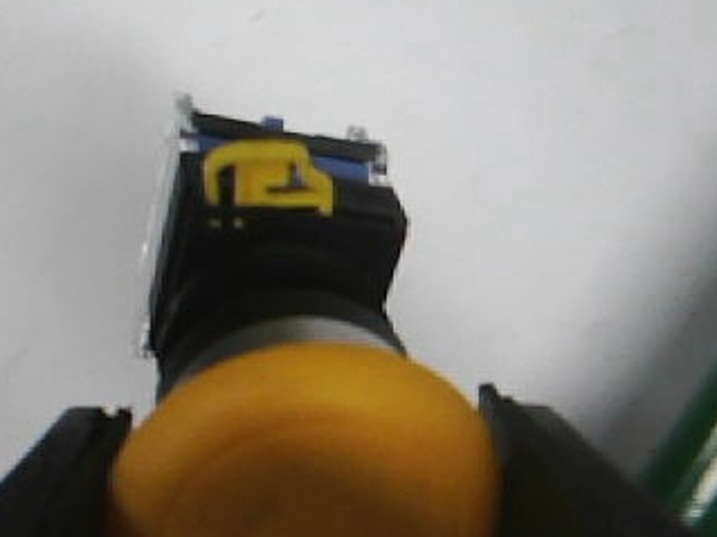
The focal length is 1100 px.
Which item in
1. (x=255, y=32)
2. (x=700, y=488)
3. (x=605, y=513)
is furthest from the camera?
(x=255, y=32)

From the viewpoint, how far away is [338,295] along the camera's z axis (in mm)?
135

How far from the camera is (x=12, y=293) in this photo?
0.983ft

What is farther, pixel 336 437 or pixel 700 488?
pixel 700 488

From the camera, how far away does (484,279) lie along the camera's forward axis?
0.315 m

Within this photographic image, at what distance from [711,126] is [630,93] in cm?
2.5

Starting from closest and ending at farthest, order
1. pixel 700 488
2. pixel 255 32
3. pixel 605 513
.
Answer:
pixel 605 513 < pixel 700 488 < pixel 255 32

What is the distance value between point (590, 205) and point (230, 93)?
0.346ft

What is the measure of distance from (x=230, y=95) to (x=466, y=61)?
66 mm

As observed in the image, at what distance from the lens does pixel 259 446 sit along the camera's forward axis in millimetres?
100

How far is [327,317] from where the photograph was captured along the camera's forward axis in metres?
0.118

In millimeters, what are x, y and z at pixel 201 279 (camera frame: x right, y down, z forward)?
(-19, 1, 132)

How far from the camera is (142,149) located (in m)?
0.298

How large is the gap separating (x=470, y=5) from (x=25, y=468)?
0.776ft

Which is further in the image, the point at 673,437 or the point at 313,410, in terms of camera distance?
the point at 673,437

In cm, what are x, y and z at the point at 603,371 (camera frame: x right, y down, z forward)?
(7.0, 2.9, 32.2)

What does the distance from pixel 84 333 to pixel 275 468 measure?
214mm

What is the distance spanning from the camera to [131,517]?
0.333 ft

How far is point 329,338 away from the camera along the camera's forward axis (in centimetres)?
11.2

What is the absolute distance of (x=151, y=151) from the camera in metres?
0.299

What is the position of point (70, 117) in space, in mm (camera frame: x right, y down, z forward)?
(-78, -41, 295)

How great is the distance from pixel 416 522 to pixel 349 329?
22 mm

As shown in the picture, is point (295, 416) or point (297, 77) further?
point (297, 77)
